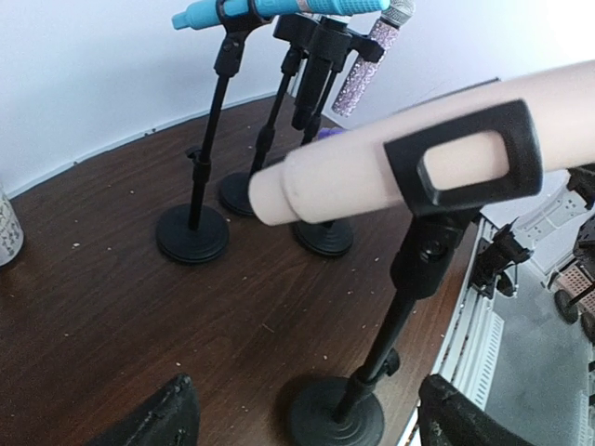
Query: How much distance separates the camera from the point at (x=89, y=120)? (Unit: centimeters)
Result: ~47.0 centimetres.
Query: does the point at (x=257, y=425) exceed 10 centimetres in distance from the camera
Write 1 for yes and 0 for no.
Result: 1
Query: For this image, determine the depth of the point at (x=176, y=328). (Unit: centimeters)
Result: ~36.4 centimetres.
Query: I'm wondering how far the point at (x=89, y=120) is from the point at (x=257, y=425). (Unit: centimeters)
Result: ~58.2 centimetres.
